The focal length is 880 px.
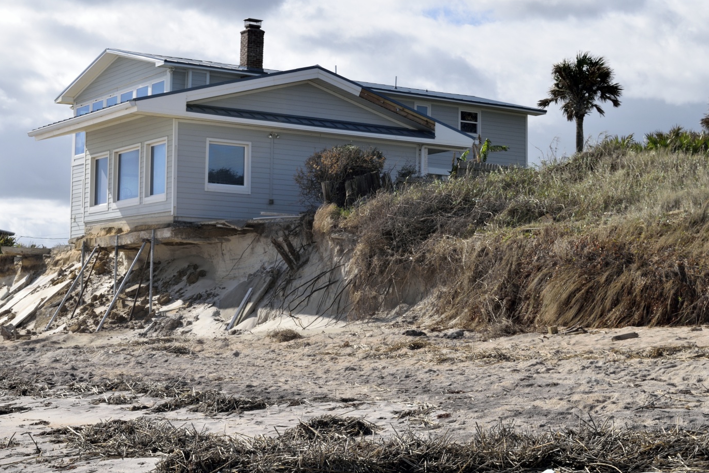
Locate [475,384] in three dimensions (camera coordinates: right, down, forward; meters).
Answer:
(1.16, 1.41, 8.57)

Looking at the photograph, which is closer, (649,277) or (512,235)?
(649,277)

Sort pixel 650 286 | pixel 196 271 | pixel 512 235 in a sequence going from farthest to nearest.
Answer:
pixel 196 271 > pixel 512 235 > pixel 650 286

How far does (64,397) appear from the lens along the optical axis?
9455mm

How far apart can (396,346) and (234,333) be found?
17.6 ft

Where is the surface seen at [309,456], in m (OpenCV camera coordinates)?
(-0.28, 1.35, 5.50)

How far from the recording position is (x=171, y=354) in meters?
13.1

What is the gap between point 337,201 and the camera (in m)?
18.3

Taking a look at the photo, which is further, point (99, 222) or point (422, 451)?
point (99, 222)

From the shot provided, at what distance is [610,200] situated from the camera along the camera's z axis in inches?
588

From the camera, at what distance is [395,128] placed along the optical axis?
76.9ft

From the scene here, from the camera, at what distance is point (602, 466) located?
17.4 ft

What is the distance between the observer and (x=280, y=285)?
17.3 meters

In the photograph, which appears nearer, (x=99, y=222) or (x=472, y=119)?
(x=99, y=222)

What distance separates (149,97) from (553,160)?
8763 mm

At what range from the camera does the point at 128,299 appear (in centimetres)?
1944

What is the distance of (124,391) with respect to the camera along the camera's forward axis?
963 cm

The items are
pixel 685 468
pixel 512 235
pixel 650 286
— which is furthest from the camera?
pixel 512 235

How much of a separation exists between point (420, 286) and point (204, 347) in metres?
3.65

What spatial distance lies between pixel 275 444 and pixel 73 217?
1964 cm

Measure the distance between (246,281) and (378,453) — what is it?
42.2 ft

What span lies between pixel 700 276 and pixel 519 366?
10.4ft

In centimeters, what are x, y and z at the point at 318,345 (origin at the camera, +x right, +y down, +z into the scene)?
(-52, 157, 1278)
